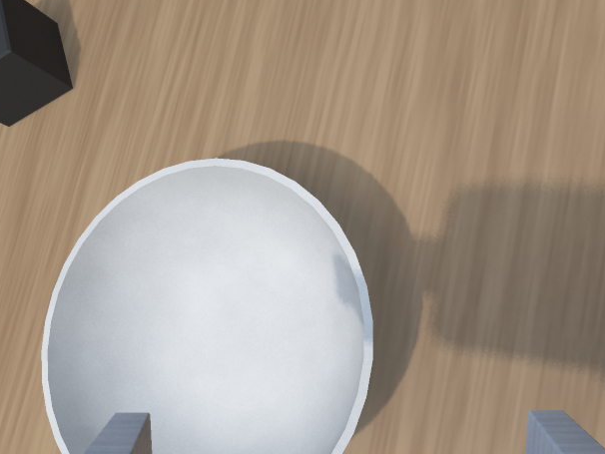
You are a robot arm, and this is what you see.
Along the tool axis, the bowl at (211, 317) sits beyond the tool tip by 140 mm.
The camera is separated from the block at (13, 56) by 311 mm.
The side offset from the fingertips to the block at (13, 56) works out to 145 mm to the left.
Of the two candidates, point (6, 141) and point (385, 64), the one nearest the TCP is point (385, 64).
The horizontal offset in the image from the tool tip to point (12, 238) is 158 mm to the left.
To center on the bowl at (211, 317), the arm must translate left.
The fingertips would come level with point (12, 238) after a forward move of 205 mm.
